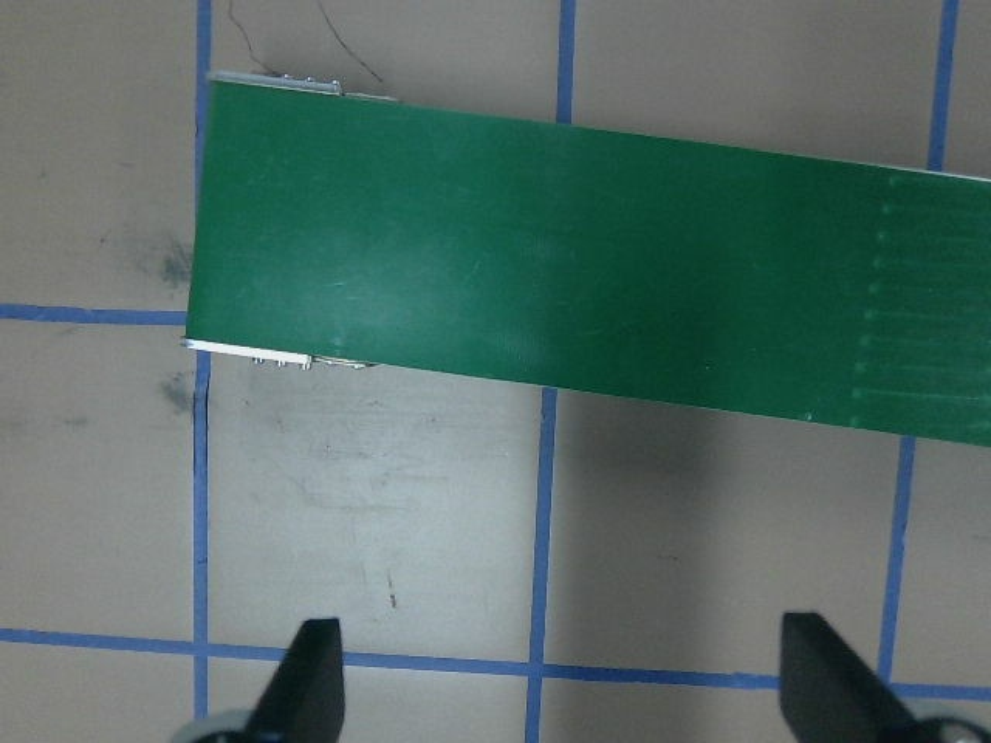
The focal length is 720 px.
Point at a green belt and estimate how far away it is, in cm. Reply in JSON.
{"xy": [373, 231], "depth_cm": 41.5}
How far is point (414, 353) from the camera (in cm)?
41.8
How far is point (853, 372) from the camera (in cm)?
41.0
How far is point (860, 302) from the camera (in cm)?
40.8
